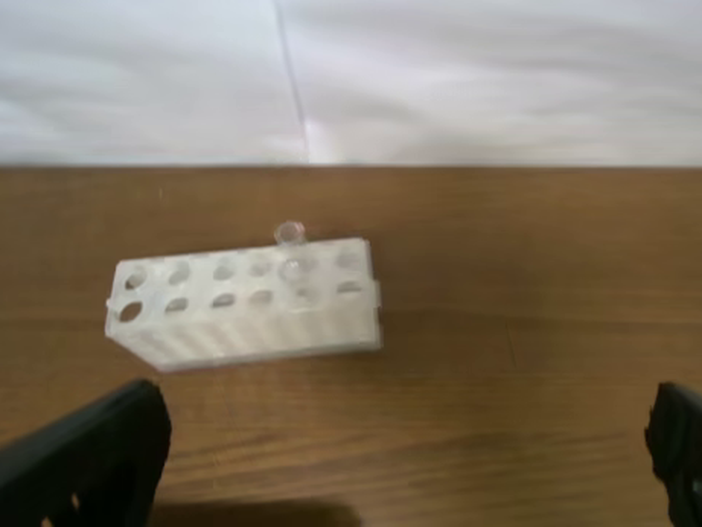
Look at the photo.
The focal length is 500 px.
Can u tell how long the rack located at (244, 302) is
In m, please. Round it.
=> 0.18 m or so.
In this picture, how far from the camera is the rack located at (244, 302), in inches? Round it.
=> Close to 13 in.
